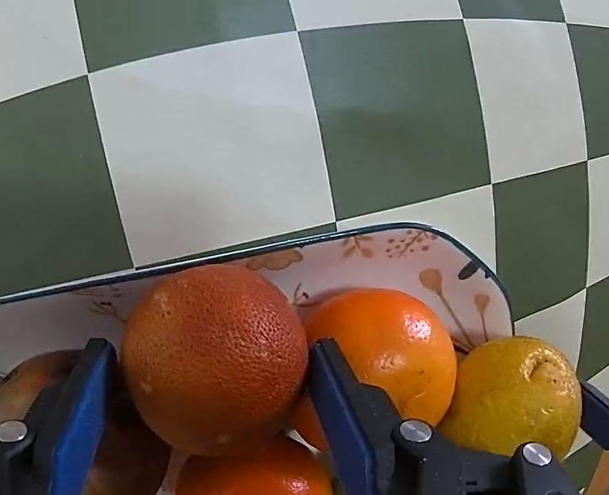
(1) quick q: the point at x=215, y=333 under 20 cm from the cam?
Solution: yes
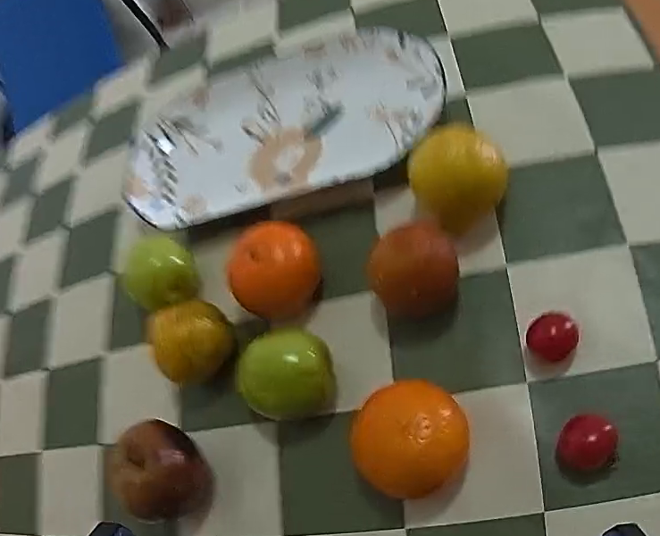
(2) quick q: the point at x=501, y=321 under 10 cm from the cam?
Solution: no
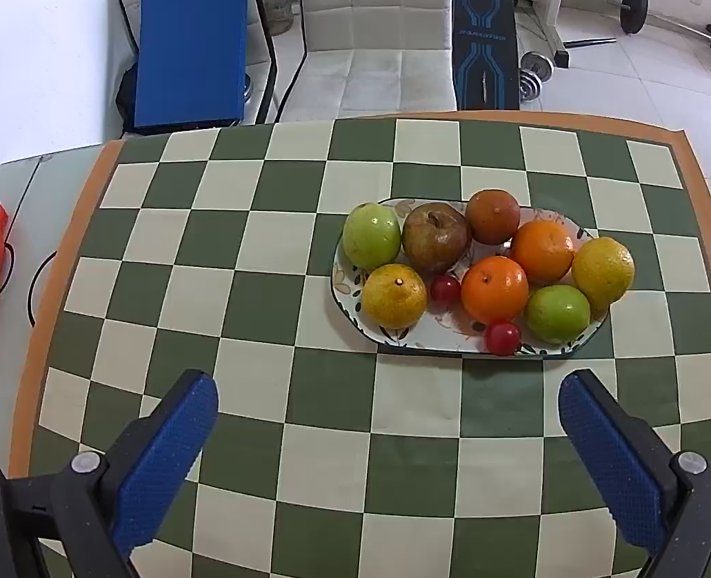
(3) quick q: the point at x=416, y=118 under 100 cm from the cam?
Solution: yes
